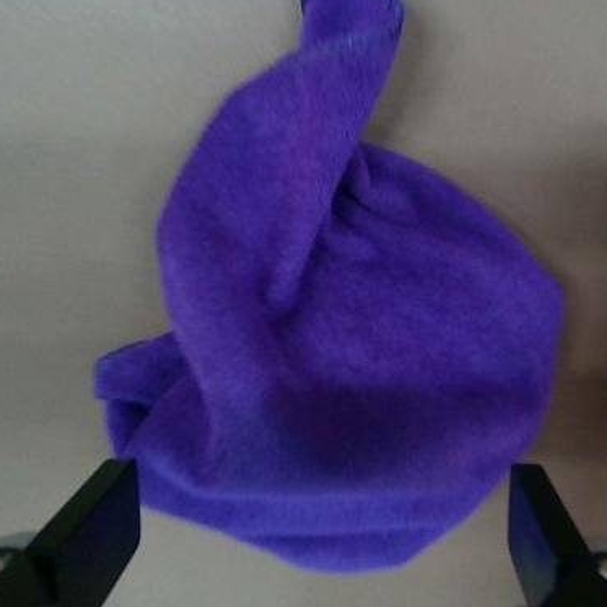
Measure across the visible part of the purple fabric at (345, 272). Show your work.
Actual size ≈ 14.0 cm
Opposite edges: (170, 198), (552, 360)
Size in the image = sqrt((552 - 170)^2 + (360 - 198)^2) = 415 px
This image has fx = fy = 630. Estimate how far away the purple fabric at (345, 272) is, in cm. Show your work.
Distance from the camera = focal length * actual size / size in the image = 630 * 14.0 / 415 = 21.3 cm
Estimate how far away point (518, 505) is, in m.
0.137
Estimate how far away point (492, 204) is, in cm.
22.0
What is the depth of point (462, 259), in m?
0.217
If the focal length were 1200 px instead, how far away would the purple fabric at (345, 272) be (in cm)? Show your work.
Distance from the camera = focal length * actual size / size in the image = 1200 * 14.0 / 415 = 40.5 cm
